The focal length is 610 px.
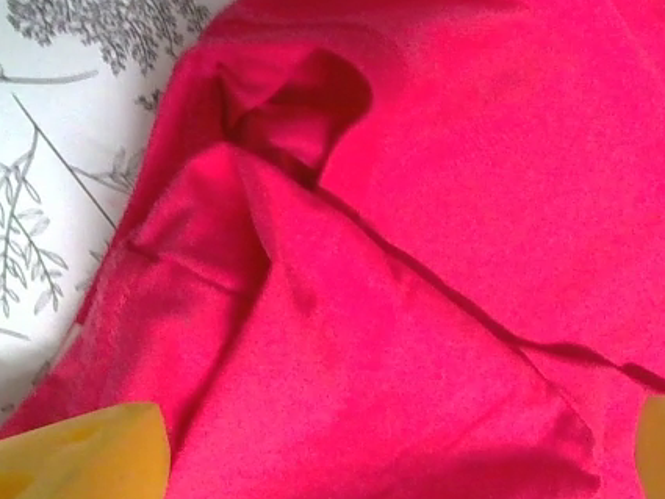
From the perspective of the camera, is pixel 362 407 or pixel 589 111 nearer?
pixel 362 407

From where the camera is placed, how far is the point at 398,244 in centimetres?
21.7

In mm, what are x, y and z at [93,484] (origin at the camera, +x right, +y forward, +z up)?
(-29, 79, -28)

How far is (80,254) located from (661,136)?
242mm

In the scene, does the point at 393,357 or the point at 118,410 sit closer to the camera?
the point at 118,410

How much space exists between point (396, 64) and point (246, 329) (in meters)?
0.085

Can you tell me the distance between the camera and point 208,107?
0.600 ft

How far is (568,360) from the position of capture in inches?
9.90

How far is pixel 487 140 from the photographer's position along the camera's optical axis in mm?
228

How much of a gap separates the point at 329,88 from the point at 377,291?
0.069 meters

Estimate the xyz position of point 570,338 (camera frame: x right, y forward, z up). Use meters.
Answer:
(0.102, 0.256, -0.038)

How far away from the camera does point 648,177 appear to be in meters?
0.266

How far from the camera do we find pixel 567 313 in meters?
0.256

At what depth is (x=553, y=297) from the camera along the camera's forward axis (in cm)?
25.3

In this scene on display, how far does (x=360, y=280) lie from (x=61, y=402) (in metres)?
0.092

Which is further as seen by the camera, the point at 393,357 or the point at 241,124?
the point at 393,357

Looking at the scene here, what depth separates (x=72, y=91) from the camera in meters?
0.179

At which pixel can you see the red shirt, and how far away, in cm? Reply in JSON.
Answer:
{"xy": [479, 219], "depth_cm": 23.2}
